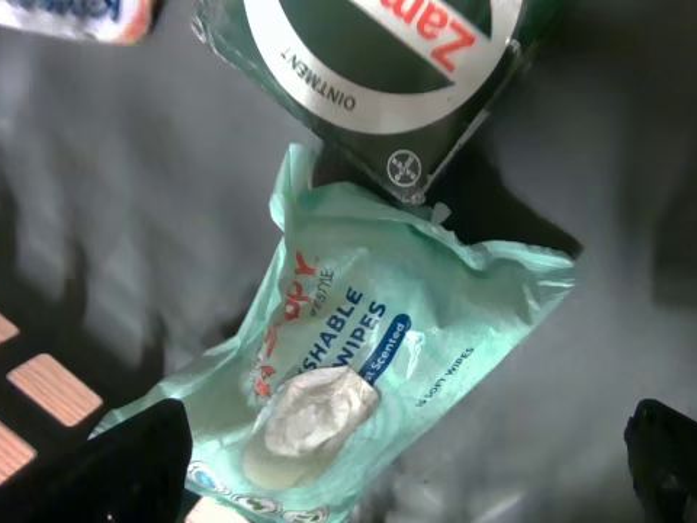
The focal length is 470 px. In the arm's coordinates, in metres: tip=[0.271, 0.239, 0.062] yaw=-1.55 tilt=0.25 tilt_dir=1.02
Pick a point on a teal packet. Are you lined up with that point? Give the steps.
Teal packet: pixel (392, 311)
Going straight down, the gripper lands at: (413, 389)
Gap right in the image ≈ -0.005 m
Gap up in the image ≈ 0.020 m
Image right, in the arm's axes = (cos(yaw), sin(yaw)) = (cos(-1.55), sin(-1.55)) = (0.021, -1.000)
Image up, in the arm's axes = (-sin(yaw), cos(yaw)) = (1.000, 0.021)
Move = gap right × image right + gap up × image up = -0.005 × (0.021, -1.000) + 0.020 × (1.000, 0.021) = (0.020, 0.005) m
New position = tip + move = (0.271, 0.239) + (0.020, 0.005) = (0.291, 0.244) m
Length of the move = √(0.020² + 0.005²) = 0.021 m
Lined up (within 0.02 m)? 0.021 ≥ 0.02, so no
